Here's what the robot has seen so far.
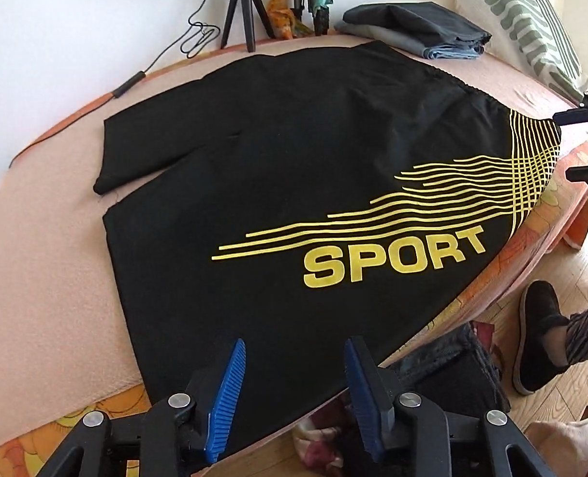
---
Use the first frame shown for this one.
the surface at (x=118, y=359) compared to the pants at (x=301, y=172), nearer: The surface at (x=118, y=359)
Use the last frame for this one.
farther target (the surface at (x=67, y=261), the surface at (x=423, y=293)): The surface at (x=67, y=261)
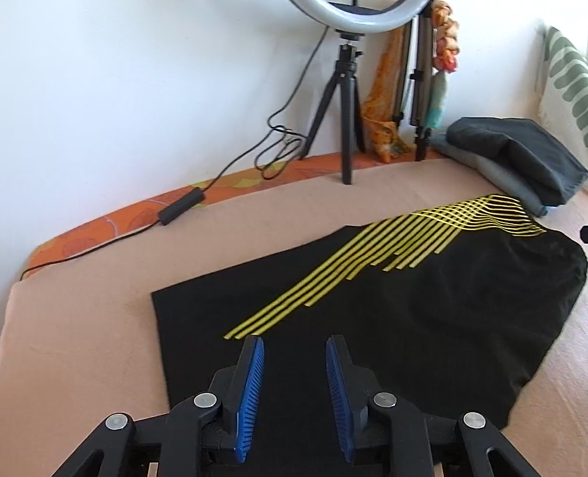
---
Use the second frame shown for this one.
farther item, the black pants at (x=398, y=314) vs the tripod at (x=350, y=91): The tripod
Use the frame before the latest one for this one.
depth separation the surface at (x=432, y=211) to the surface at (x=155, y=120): 12 centimetres
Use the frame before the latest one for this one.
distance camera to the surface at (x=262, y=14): 50 centimetres
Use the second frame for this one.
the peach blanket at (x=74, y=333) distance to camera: 24 centimetres
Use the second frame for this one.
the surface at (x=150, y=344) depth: 23 centimetres
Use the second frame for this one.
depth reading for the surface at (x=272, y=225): 36 centimetres
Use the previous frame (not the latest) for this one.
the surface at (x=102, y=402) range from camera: 12 centimetres
